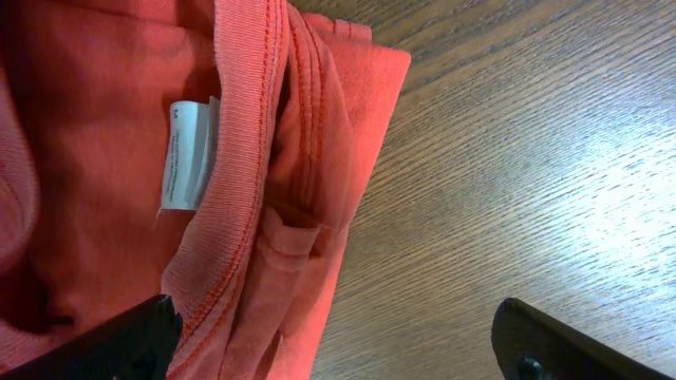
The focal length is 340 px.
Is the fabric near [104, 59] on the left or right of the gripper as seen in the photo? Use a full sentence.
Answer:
For alignment with the fabric near [104, 59], the direction of travel is left.
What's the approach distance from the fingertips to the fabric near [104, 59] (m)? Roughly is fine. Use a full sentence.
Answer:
The forward distance from the fingertips along the gripper's axis to the fabric near [104, 59] is 0.04 metres.
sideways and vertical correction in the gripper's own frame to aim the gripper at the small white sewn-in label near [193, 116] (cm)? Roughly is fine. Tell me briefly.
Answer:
Shift 4 centimetres to the left and 5 centimetres up.
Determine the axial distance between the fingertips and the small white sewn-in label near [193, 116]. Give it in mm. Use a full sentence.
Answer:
In the pointing direction, the distance still to close between the jaws and the small white sewn-in label near [193, 116] is 33 millimetres.
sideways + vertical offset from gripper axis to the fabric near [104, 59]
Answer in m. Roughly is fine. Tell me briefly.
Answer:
It's 0.07 metres to the left and 0.06 metres up.
